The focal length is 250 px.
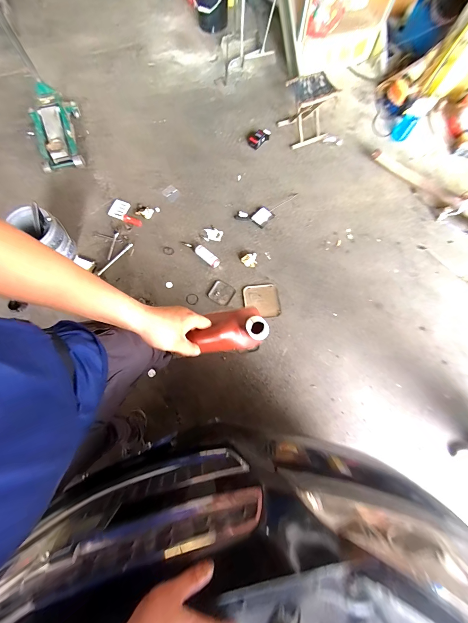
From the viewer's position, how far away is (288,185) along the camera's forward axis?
1780 mm

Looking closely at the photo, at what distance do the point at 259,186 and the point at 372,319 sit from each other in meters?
1.171

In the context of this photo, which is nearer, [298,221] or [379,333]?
[379,333]

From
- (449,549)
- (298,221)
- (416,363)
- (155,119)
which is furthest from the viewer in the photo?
(155,119)

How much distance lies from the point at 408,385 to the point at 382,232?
1.007m

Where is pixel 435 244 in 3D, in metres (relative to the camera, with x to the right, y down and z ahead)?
(1.392, -0.462, 1.741)

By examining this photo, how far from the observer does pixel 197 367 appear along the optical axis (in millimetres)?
1426

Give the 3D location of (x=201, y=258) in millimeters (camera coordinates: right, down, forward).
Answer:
(-201, -333, 1575)

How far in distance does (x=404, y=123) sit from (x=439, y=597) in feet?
8.622

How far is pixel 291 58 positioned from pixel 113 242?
2046 mm

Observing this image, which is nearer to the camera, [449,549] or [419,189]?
[449,549]

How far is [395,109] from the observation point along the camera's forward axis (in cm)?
198.8

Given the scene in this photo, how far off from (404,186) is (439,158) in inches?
17.12

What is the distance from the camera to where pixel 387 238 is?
5.644ft

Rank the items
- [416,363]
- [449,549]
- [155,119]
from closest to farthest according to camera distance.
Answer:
[449,549] < [416,363] < [155,119]

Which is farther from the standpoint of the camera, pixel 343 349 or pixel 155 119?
pixel 155 119

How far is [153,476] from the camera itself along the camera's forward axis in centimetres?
68.4

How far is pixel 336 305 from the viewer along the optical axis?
1537 millimetres

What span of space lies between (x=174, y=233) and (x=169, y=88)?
126.8 centimetres

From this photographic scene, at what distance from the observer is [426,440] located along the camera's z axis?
1.346m

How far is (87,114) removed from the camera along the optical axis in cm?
188.4

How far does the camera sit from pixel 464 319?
5.118 feet

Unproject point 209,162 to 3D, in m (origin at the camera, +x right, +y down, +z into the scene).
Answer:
(-0.171, -1.062, 1.787)
